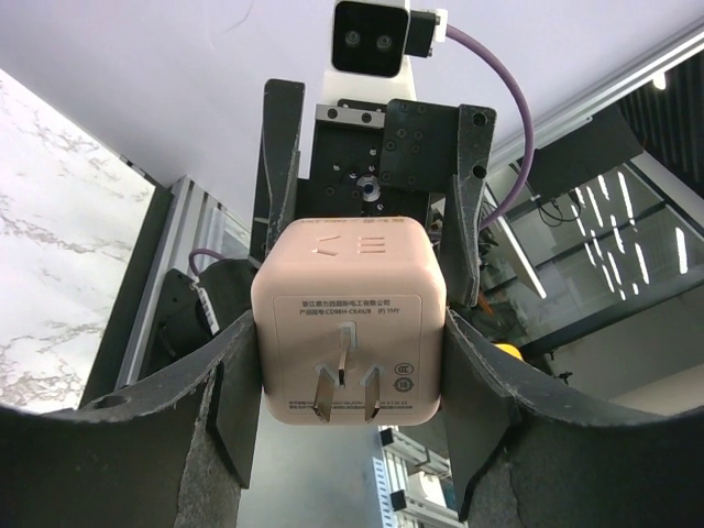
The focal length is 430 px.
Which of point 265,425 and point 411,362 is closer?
point 411,362

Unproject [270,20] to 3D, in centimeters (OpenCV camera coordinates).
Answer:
(-11.6, -32.2, 56.2)

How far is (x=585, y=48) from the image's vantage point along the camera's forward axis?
662 millimetres

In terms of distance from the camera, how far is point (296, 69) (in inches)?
24.09

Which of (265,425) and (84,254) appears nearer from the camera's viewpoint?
(84,254)

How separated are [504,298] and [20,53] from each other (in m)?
4.05

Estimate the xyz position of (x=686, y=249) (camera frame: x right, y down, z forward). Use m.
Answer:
(2.883, -0.144, 3.741)

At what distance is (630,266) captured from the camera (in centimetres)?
393.2

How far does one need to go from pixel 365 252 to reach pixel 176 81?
23.17 inches

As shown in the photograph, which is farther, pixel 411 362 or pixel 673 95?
pixel 673 95

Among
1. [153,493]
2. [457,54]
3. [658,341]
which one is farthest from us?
[658,341]

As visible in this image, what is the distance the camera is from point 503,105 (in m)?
0.71

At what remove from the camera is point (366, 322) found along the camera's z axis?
0.12 m

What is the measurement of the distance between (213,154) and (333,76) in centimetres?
47.3

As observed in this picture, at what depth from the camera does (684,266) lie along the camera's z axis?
12.145ft

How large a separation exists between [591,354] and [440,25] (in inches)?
166.31

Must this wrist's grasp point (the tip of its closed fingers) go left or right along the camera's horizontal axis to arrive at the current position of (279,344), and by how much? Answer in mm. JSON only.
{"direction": "left", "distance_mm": 21}

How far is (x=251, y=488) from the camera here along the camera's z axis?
0.49m

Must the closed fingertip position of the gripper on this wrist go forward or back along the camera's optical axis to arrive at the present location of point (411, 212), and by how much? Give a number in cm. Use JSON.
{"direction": "forward", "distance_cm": 10.9}

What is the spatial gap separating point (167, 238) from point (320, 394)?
531 millimetres

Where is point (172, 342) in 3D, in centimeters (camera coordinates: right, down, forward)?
(-20.6, 8.5, 47.4)

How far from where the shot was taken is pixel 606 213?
4.21 m

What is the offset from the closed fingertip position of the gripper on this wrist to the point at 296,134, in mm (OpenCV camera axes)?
(-30, -86, 72)

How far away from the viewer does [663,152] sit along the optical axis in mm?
3841

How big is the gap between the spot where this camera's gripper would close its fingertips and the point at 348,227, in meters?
0.03

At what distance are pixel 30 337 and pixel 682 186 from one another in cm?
480.5

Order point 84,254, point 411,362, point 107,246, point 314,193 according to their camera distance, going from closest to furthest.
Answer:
point 411,362 < point 314,193 < point 84,254 < point 107,246
